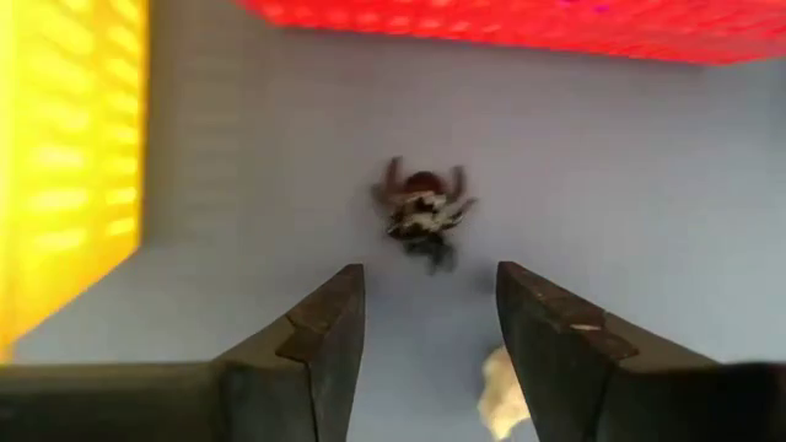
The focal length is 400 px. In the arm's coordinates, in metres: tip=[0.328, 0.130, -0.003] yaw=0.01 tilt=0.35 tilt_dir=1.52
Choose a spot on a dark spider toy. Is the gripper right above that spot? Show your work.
Dark spider toy: at (421, 220)
Where the gripper would land: (428, 288)
Error right in the image ≈ -0.002 m
Error up in the image ≈ 0.019 m
Image right, in the arm's axes = (cos(yaw), sin(yaw)) = (cos(0.01), sin(0.01)) = (1.000, 0.010)
Image up, in the arm's axes = (-sin(yaw), cos(yaw)) = (-0.010, 1.000)
Move = error right × image right + error up × image up = -0.002 × (1.000, 0.010) + 0.019 × (-0.010, 1.000) = (-0.002, 0.019) m
New position = tip + move = (0.328, 0.130) + (-0.002, 0.019) = (0.326, 0.149) m
Length of the move = √((-0.002)² + 0.019²) = 0.019 m
Lined up (within 0.02 m)? 0.019 < 0.02, so yes
